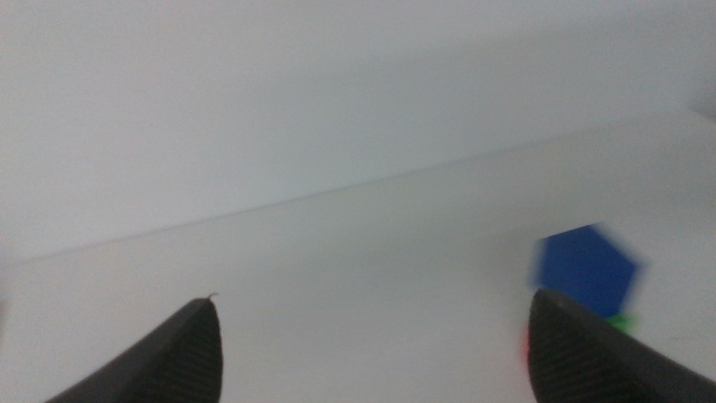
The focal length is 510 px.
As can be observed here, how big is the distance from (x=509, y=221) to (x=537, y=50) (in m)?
0.24

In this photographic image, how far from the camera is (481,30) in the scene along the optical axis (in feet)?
2.10

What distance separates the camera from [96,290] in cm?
56.3

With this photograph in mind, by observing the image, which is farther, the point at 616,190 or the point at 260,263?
the point at 616,190

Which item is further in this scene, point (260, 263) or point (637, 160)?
point (637, 160)

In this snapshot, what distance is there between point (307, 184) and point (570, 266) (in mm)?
383

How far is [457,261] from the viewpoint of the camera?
22.96 inches

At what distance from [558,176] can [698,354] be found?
29.5 centimetres

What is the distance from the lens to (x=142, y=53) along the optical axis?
512 millimetres

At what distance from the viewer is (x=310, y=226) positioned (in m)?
0.64

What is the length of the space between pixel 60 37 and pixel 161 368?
1.623 feet

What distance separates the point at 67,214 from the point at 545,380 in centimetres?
60.5

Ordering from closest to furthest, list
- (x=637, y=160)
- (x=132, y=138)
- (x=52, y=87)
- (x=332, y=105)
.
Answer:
(x=52, y=87), (x=132, y=138), (x=332, y=105), (x=637, y=160)

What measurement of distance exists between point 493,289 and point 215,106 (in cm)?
36.8

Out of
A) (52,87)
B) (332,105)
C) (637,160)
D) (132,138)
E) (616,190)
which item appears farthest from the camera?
(637,160)

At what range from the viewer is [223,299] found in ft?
1.79

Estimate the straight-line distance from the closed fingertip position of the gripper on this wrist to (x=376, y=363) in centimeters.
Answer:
37.9

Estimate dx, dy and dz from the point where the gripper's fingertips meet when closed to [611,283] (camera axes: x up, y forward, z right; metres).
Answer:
(-0.029, 0.255, 0.182)

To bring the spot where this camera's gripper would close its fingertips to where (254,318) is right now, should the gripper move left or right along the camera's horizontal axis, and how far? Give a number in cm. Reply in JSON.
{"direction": "left", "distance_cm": 11.0}

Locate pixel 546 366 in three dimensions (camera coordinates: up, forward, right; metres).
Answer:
(-0.036, 0.110, 0.041)

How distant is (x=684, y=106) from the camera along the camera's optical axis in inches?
33.56

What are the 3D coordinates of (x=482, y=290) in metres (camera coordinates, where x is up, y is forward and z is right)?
(-0.096, 0.546, 0.135)

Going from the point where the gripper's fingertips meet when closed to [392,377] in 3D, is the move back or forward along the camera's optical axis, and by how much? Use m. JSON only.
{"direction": "forward", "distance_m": 0.346}

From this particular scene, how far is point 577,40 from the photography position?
70.1cm

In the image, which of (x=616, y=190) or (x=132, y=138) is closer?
(x=132, y=138)

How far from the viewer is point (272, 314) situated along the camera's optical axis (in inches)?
20.85

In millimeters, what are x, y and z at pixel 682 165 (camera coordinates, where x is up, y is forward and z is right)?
(51, 711, 455)
